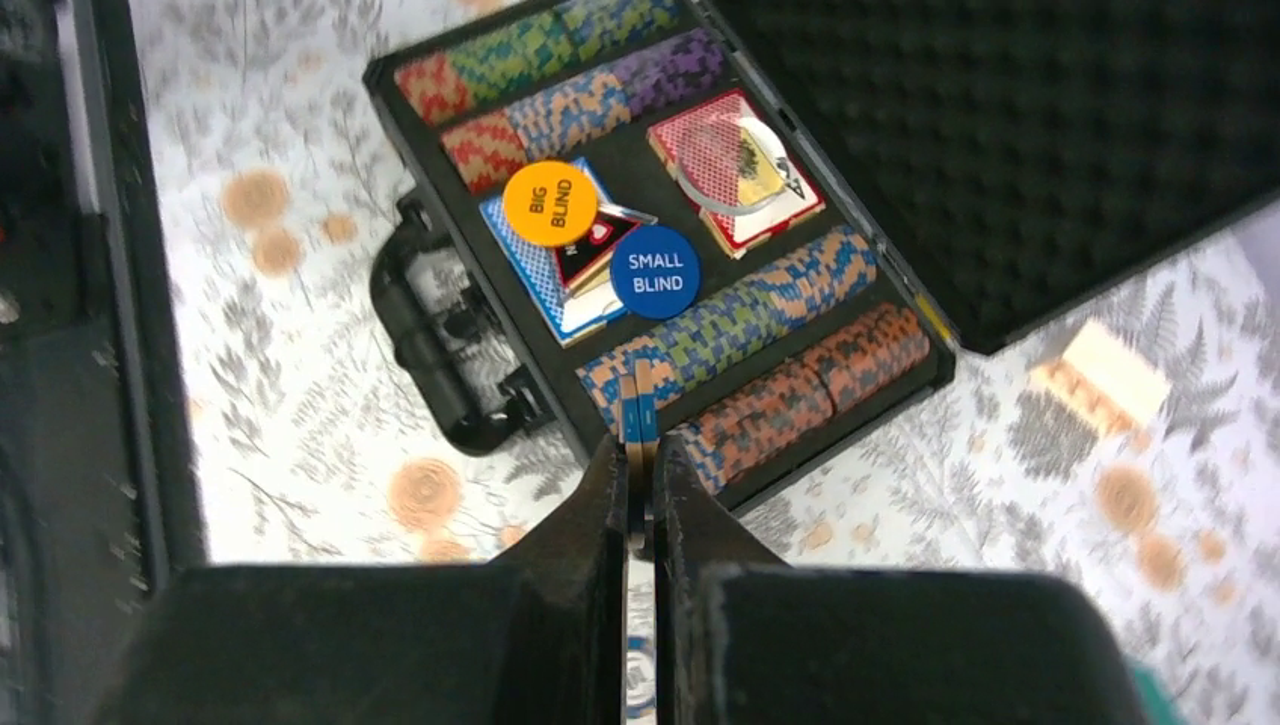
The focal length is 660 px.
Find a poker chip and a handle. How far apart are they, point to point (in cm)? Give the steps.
Poker chip: pixel (482, 144), depth ≈ 35.1 cm
Handle: pixel (477, 431), depth ≈ 35.6 cm
Offset across the image ≈ 15.5 cm
Depth offset = 35.6 - 35.1 = 0.5 cm
Total distance = √(offset across the image² + depth offset²) = √(15.5² + 0.5²) = 15.5 cm
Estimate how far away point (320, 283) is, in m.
0.391
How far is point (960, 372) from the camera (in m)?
0.419
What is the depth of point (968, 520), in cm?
39.2
